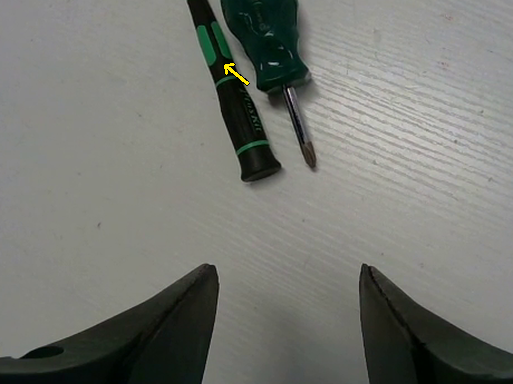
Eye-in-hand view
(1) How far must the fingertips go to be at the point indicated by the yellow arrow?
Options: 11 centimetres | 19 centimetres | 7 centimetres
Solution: 11 centimetres
